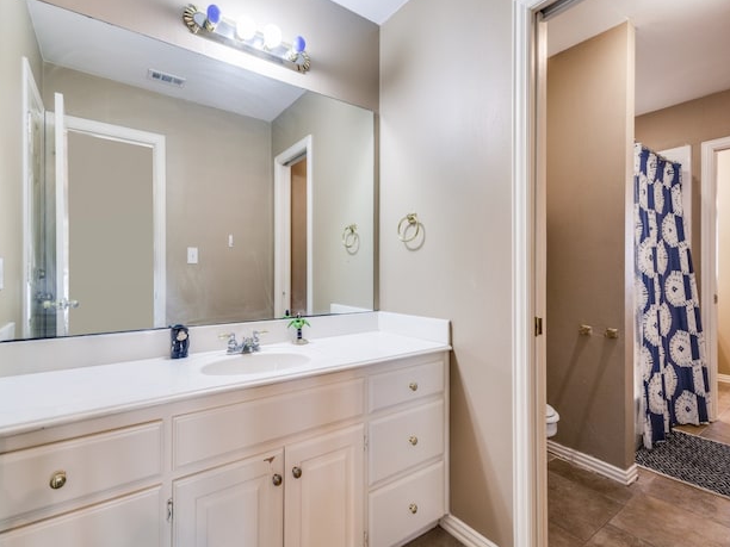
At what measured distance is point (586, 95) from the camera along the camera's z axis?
215cm

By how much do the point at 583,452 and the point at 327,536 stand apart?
174 cm

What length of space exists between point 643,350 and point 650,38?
1.93 meters

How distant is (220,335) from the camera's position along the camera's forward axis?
1.55m

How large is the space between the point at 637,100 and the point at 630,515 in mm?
2959

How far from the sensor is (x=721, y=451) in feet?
7.67

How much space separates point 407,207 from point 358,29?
104 centimetres

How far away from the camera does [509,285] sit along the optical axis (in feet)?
4.63

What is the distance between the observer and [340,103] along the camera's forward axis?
1.92m

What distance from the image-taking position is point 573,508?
5.93ft

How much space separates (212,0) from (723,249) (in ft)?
15.9

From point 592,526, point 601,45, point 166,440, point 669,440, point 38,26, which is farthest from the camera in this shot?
point 669,440

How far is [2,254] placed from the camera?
113 centimetres

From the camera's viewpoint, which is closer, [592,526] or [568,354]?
[592,526]

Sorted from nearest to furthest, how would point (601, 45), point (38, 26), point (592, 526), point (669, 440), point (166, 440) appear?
point (166, 440) → point (38, 26) → point (592, 526) → point (601, 45) → point (669, 440)

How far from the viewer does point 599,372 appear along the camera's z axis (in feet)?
6.97

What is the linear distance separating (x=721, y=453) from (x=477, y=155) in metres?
2.54

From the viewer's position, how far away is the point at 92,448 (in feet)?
2.84

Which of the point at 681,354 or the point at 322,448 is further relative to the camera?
the point at 681,354

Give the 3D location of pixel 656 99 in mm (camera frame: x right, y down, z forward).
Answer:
(2316, -1385, 2862)

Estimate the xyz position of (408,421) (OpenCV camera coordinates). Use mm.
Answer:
(179, 613, 1486)

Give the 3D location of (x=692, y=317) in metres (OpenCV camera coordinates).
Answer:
(2.40, 0.32, 2.66)

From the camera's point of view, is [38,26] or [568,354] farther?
[568,354]
